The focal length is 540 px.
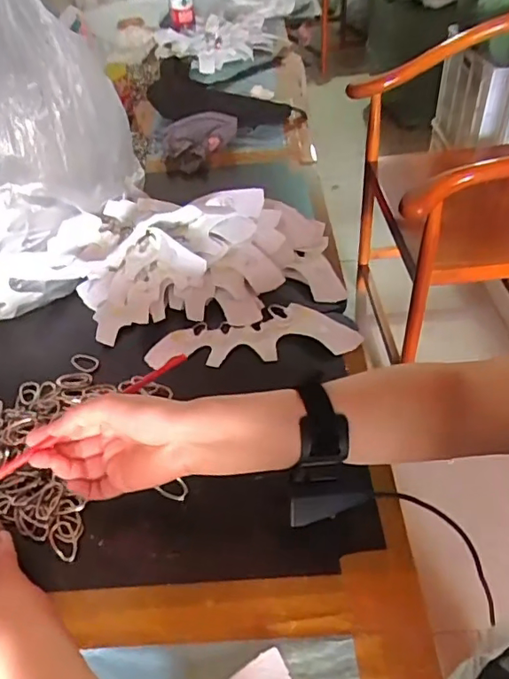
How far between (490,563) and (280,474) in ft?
3.12

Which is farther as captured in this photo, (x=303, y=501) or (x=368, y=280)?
(x=368, y=280)

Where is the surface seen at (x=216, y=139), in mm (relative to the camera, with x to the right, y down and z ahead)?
(-63, -335, 900)

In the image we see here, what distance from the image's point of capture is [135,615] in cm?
39.7

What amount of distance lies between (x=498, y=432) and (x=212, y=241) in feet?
1.26

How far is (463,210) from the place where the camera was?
129.1cm

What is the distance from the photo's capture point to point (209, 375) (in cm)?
56.8

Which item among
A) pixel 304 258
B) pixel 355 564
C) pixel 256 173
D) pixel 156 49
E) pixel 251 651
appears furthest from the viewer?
pixel 156 49

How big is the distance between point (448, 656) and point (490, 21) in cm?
140.8

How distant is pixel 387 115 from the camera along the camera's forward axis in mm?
2356

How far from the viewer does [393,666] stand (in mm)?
365

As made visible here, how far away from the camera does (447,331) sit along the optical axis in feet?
5.51

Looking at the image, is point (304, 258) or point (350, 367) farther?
point (304, 258)

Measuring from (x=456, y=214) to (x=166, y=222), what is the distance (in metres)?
0.90

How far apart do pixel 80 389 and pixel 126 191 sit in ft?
0.96

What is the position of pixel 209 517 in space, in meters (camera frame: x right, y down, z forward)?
(-0.039, 0.154, 0.466)

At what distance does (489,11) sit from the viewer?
1.42 metres

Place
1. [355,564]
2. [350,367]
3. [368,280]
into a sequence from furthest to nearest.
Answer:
[368,280] > [350,367] > [355,564]

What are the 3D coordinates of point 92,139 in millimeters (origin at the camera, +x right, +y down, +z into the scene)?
(-187, -231, 622)

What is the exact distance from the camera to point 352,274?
1.95 meters

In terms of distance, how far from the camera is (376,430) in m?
0.42

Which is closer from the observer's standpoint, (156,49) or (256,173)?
(256,173)

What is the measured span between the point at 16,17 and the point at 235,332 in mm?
376
